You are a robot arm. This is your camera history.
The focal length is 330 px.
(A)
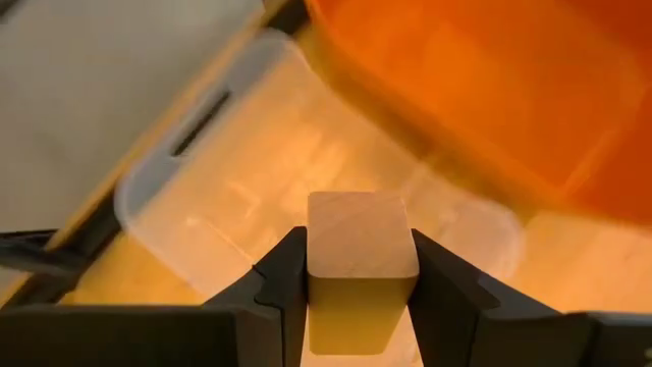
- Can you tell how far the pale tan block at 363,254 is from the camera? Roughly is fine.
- 9cm
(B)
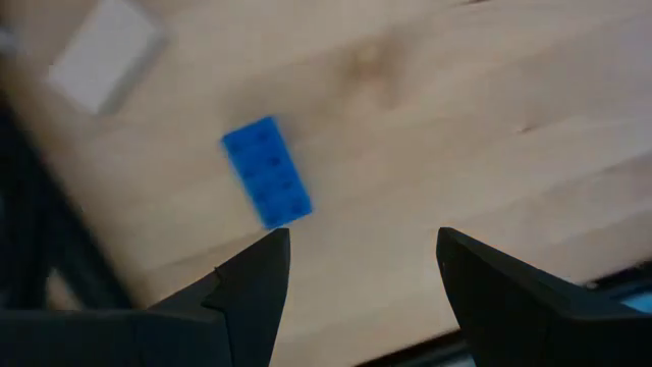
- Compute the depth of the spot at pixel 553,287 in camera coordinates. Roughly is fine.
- 7cm
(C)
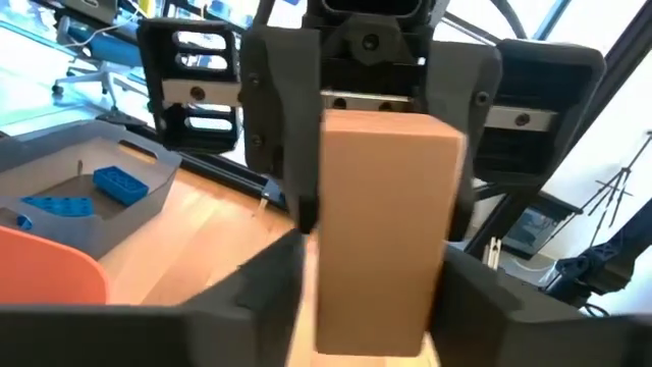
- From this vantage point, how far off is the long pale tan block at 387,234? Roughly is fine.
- 9cm
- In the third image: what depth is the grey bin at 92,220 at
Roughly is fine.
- 31cm
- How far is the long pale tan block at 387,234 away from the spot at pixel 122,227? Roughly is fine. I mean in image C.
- 39cm
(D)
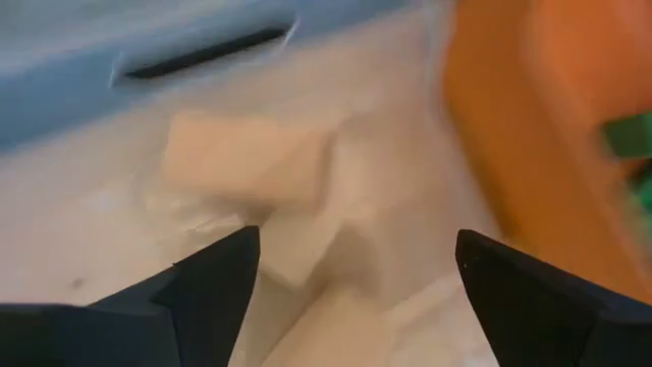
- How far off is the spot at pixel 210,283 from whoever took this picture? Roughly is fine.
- 7cm
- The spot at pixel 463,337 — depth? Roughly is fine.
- 17cm
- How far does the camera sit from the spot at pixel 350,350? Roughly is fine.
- 14cm
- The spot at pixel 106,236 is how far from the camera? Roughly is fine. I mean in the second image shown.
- 22cm
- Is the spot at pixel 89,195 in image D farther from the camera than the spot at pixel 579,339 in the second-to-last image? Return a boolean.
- true
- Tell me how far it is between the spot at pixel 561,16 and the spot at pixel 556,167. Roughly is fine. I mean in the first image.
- 13cm
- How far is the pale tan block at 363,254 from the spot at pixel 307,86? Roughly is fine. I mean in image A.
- 21cm
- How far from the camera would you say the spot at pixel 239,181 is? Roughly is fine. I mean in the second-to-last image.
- 61cm
